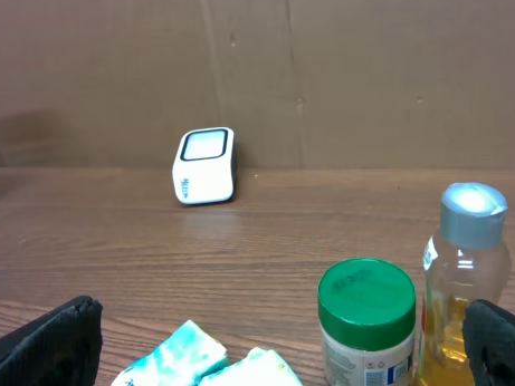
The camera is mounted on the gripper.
Input: Find the left/right offset of the white printed label seen at (431, 253) relative to the tips of the gripper.
Output: 7.9 cm to the right
Input: gripper pushed 7 cm where it points... still short of the white printed label seen at (431, 253)? True or false?
Output: true
